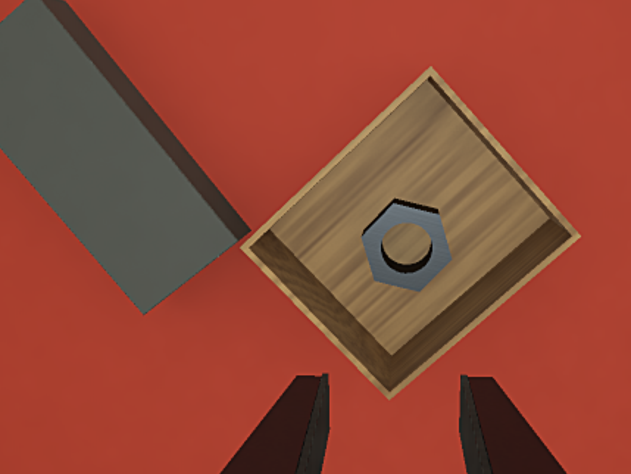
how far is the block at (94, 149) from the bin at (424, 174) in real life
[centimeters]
15.4
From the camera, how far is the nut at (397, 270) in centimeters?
34.7
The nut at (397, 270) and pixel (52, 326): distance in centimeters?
18.7
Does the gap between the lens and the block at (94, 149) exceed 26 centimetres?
Yes.
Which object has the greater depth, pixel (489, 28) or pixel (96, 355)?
pixel (96, 355)
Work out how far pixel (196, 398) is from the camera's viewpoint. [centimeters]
39.3
